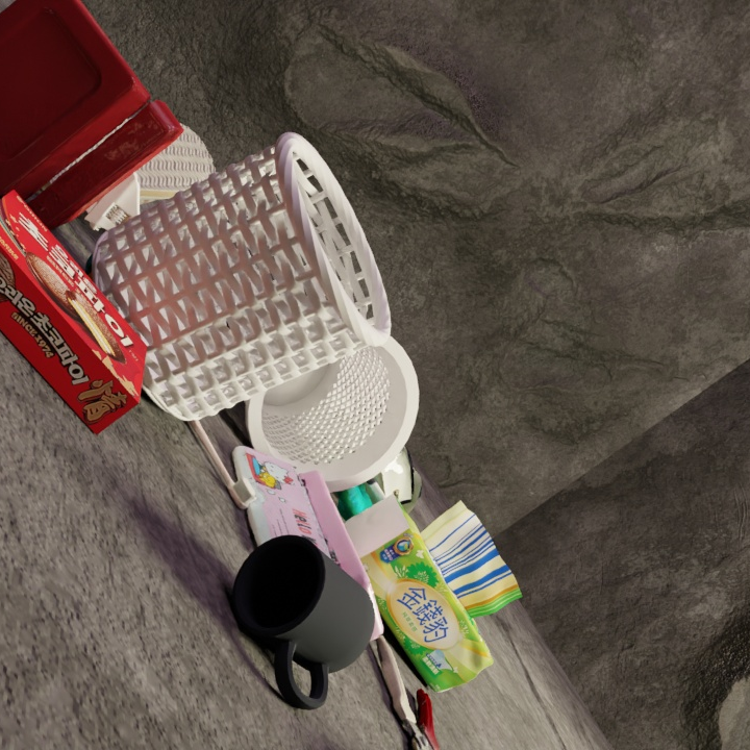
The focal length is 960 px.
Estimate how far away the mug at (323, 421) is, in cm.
134.1
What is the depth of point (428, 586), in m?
0.98
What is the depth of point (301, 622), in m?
0.61
